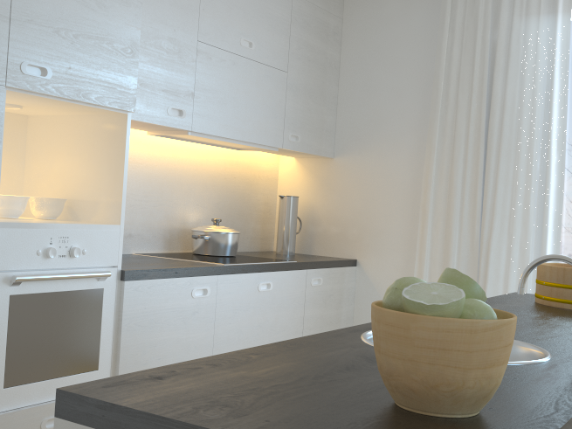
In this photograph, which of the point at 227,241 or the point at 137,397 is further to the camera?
the point at 227,241

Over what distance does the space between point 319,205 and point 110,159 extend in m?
2.03

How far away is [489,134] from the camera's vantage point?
4138 mm

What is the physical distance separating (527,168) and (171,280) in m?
2.00

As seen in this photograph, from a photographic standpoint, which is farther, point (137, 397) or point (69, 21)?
point (69, 21)

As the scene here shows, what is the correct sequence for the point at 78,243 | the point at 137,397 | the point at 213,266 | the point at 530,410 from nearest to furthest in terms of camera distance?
1. the point at 137,397
2. the point at 530,410
3. the point at 78,243
4. the point at 213,266

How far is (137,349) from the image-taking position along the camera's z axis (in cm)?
300

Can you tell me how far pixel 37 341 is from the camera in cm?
260

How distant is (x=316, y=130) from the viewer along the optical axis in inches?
178

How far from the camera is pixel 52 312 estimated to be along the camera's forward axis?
8.68ft

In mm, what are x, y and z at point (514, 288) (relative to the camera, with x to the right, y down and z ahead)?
(1182, 383, 4040)

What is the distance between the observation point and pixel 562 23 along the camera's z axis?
158 inches

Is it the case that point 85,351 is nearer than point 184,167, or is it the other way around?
point 85,351

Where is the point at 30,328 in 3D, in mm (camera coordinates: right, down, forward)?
(-856, 380, 2564)

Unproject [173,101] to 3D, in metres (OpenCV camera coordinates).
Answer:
(-0.50, -0.50, 3.40)

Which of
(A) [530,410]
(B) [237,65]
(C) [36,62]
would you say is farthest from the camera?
(B) [237,65]

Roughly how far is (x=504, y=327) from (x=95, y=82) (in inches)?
80.0

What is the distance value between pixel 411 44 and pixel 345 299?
60.0 inches

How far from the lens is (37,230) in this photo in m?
2.56

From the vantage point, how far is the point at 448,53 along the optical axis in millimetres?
4313

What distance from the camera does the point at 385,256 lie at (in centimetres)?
453

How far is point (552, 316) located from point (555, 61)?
6.75ft

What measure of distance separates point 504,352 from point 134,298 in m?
2.11
